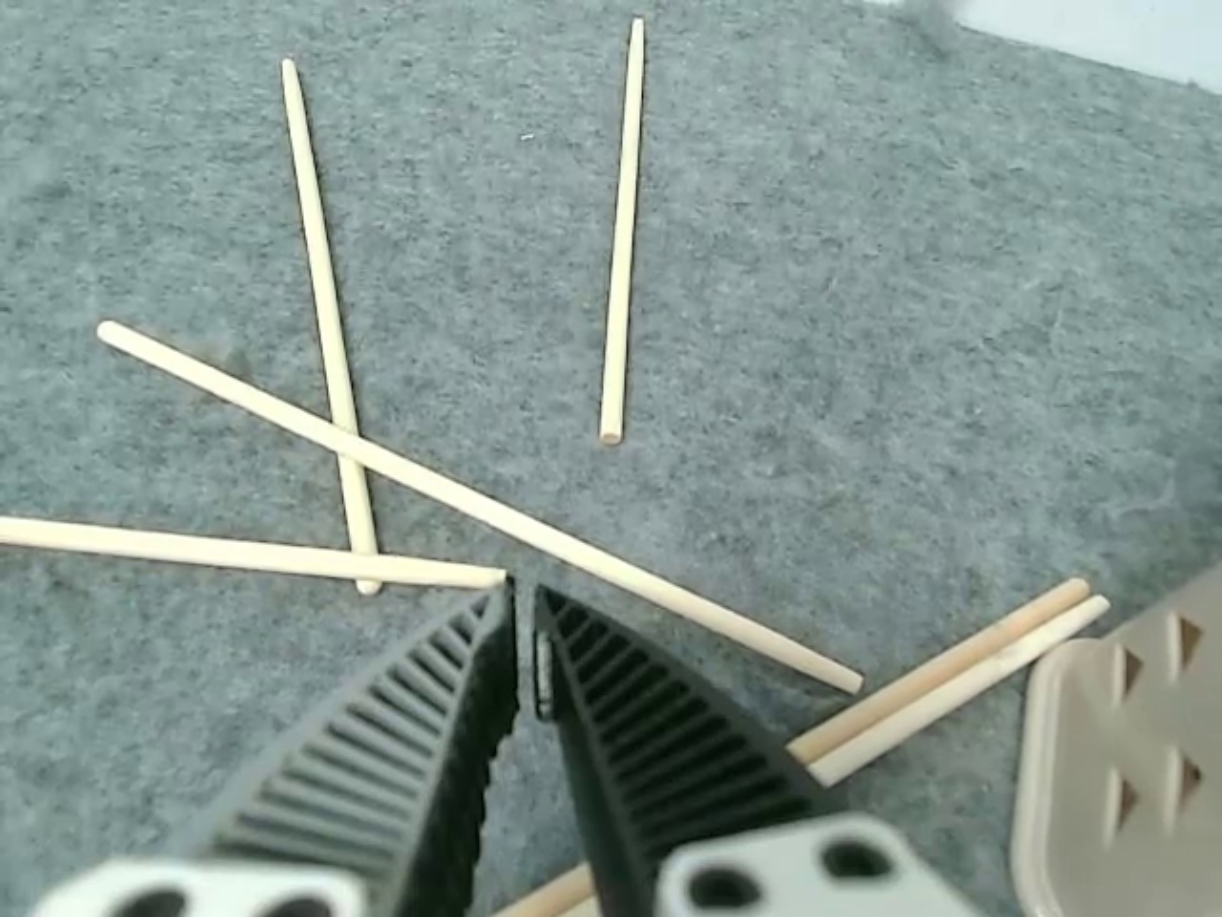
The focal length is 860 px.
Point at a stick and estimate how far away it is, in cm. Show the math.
Location: (277, 411)
Endpoints: (100, 329), (861, 686)
Span in the image = sqrt((861 - 100)^2 + (686 - 329)^2) = 841 px
True span ≈ 20.1 cm
Depth = focal length * true span / span in the image = 860 * 20.1 / 841 = 20.6 cm
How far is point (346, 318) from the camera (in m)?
0.228
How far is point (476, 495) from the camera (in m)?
0.203
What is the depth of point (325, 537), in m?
0.194
